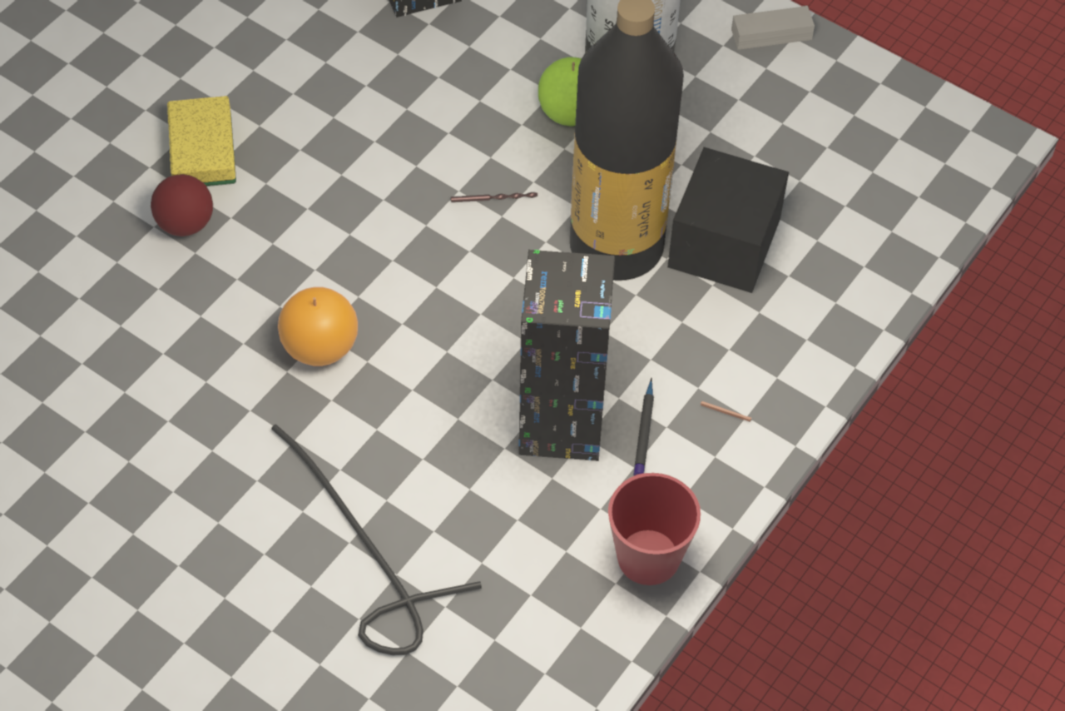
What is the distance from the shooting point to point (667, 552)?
1.60m

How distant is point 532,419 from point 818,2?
1.62 metres

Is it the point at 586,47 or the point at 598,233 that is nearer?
the point at 598,233

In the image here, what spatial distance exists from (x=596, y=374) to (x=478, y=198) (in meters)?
0.33

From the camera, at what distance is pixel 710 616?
2537 millimetres

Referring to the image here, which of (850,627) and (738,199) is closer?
(738,199)

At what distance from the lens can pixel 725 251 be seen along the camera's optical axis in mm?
1798

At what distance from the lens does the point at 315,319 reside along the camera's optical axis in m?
1.74

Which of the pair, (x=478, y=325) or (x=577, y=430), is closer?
(x=577, y=430)

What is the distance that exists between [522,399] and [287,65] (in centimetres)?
50.8

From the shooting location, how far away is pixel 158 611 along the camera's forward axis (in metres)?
1.65

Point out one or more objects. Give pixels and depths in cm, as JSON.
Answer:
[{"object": "sponge", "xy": [202, 140], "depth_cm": 189.1}, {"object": "ball", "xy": [181, 205], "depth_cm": 181.7}]

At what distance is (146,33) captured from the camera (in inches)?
78.67

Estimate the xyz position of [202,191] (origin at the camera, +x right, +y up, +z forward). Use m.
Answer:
(-0.300, 0.149, 1.830)

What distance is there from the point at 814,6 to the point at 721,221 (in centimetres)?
142.1

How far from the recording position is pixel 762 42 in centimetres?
199.6

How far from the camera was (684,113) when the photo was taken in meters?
1.95

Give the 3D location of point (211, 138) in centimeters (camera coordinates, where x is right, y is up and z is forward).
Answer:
(-30.1, 20.3, 189.2)
